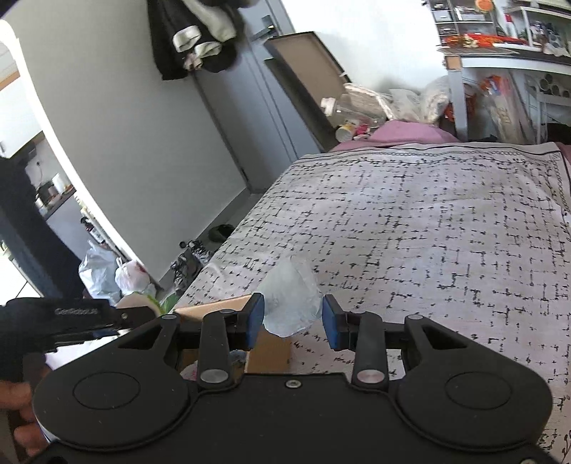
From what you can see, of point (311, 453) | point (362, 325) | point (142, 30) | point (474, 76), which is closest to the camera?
point (311, 453)

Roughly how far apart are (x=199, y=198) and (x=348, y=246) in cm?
130.2

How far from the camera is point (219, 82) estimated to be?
52.27 inches

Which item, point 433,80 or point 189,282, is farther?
point 189,282

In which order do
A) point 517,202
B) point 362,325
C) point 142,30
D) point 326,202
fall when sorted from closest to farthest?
point 362,325, point 517,202, point 326,202, point 142,30

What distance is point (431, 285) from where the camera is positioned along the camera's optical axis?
31.3 cm

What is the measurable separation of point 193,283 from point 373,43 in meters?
1.069

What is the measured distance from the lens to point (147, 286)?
1285 mm

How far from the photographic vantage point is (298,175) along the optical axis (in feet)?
2.326

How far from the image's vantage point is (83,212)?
1237 mm

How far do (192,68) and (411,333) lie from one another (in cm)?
153.0

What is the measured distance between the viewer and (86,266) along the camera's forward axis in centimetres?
116.0

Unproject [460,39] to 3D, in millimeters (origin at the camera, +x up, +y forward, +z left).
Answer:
(596, 518, -508)

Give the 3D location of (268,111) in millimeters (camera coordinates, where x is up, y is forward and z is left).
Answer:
(679, 1342, 138)

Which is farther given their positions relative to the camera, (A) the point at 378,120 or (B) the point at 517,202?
(A) the point at 378,120

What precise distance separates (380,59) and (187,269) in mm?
1356

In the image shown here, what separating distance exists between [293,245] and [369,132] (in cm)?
54.8

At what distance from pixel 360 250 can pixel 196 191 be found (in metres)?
1.328

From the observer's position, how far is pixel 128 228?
1191mm

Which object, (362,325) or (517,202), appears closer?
(362,325)

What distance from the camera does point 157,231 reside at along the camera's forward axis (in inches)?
52.44

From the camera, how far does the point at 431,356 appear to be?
0.061 metres

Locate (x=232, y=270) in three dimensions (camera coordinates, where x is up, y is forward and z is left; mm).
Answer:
(-68, 518, 122)
